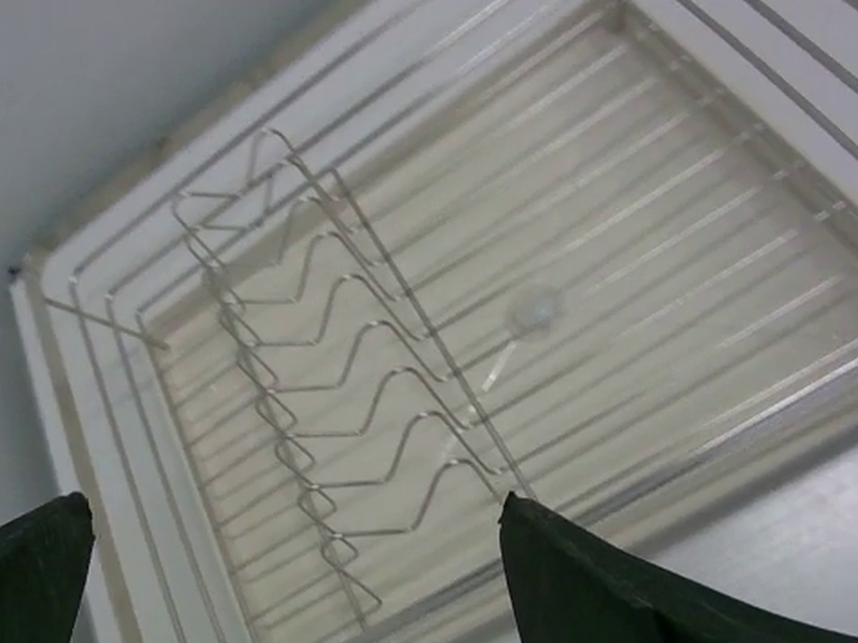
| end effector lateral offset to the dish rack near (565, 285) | right 146 mm |
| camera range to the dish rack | 404 mm |
